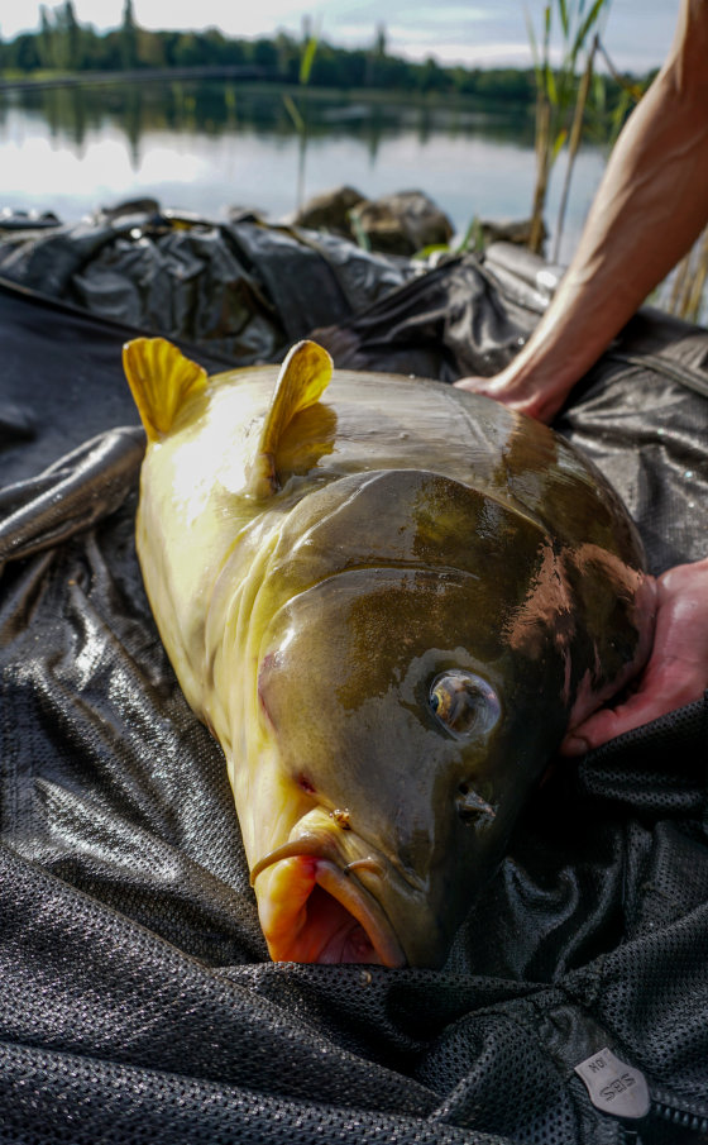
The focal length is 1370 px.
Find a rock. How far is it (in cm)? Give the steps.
Location: (401, 223)
Opposite edges: (352, 220), (451, 225)
Apparent size = sqrt((451 - 352)^2 + (225 - 220)^2) = 99 px
Real size: about 24.3 cm
Depth = focal length * real size / apparent size = 1370 * 24.3 / 99 = 336.3 cm
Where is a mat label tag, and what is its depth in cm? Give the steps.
Location: (615, 1084)
Opposite edges: (585, 1059), (646, 1114)
Apparent size = sqrt((646 - 585)^2 + (1114 - 1059)^2) = 82 px
Real size: about 4.0 cm
Depth = focal length * real size / apparent size = 1370 * 4.0 / 82 = 66.8 cm
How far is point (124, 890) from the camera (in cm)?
77.7
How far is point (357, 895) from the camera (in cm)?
66.5
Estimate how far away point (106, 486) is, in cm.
116.2
